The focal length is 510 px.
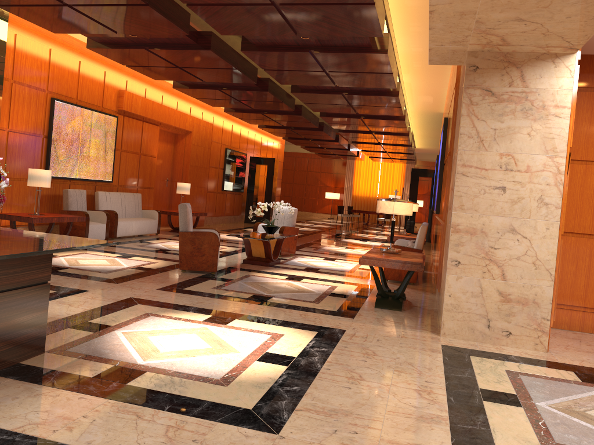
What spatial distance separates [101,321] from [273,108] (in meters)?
8.83

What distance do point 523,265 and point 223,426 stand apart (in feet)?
10.8

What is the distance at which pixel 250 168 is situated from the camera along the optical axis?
19164mm

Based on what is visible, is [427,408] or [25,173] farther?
[25,173]

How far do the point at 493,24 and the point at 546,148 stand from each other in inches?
51.4

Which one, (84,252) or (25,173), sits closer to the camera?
(84,252)

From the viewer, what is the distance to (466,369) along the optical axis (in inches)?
157

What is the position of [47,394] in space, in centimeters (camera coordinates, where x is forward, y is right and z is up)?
(286, -139, -107)

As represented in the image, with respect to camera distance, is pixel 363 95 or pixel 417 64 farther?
pixel 417 64

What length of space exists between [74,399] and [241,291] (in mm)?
3479

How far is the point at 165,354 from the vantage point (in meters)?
3.71

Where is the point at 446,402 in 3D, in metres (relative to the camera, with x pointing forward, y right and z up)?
(3.28, 0.96, -1.28)

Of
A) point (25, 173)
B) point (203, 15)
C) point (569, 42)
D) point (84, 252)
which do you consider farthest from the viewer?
point (25, 173)

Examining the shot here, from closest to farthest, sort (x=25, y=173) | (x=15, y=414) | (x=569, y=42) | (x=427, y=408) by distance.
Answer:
(x=15, y=414) < (x=427, y=408) < (x=569, y=42) < (x=25, y=173)

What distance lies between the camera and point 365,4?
5.40 m

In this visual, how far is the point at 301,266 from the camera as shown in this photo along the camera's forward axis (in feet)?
29.3

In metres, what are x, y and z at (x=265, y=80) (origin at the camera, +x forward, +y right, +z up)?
(10.56, -0.65, 2.49)

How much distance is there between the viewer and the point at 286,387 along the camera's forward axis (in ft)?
10.8

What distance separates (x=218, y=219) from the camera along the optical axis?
17.4 m

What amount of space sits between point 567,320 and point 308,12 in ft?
14.7

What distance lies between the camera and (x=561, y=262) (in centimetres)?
568

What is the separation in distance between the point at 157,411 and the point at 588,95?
538 centimetres

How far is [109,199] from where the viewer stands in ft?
35.1
